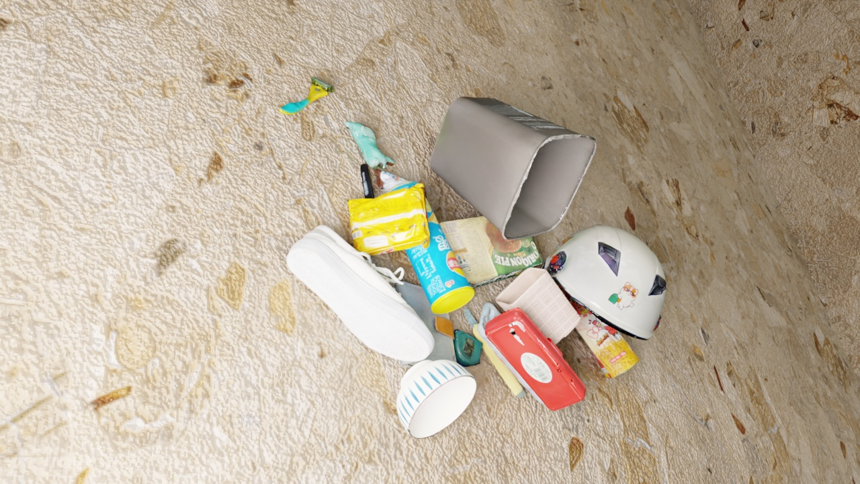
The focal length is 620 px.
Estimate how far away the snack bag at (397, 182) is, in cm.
105.3
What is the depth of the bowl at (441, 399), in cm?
85.5
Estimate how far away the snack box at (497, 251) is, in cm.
109.8
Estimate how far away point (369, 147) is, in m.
1.03
